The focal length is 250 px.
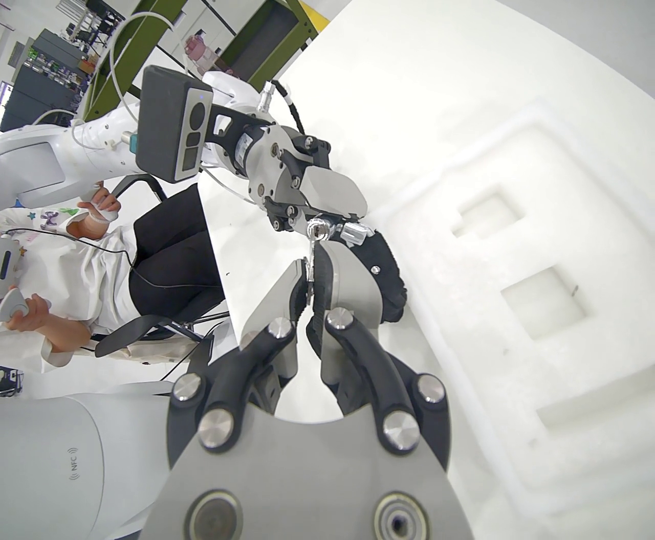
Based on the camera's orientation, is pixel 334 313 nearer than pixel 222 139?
Yes

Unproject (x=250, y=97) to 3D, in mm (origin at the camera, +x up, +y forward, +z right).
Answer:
(189, 278, -77)

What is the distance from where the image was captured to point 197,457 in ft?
0.17

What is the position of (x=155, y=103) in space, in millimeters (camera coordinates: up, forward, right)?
(98, 146, -99)

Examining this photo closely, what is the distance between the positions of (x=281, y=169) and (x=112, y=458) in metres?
0.45

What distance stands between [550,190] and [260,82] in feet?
3.05

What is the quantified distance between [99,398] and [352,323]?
0.49 meters

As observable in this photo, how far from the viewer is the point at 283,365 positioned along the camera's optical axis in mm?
85

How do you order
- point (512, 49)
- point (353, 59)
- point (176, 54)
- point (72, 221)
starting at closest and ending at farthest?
point (512, 49) < point (353, 59) < point (72, 221) < point (176, 54)

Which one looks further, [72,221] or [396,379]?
[72,221]

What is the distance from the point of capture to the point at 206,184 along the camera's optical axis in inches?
22.45

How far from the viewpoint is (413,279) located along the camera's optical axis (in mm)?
251

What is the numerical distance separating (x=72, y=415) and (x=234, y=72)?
116.3 centimetres

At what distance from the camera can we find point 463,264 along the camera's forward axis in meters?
0.23

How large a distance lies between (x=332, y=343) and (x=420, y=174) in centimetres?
28.0

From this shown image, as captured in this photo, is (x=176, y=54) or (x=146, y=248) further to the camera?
(x=176, y=54)

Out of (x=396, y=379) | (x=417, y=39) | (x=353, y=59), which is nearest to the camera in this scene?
(x=396, y=379)

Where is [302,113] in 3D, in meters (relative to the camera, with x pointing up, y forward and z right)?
(0.265, 0.434, -0.026)

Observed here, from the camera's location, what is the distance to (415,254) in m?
0.26

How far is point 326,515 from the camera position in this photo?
0.150 ft

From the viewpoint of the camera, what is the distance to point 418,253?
25.4 centimetres

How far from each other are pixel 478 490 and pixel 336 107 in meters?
0.52

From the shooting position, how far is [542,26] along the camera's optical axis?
0.790ft
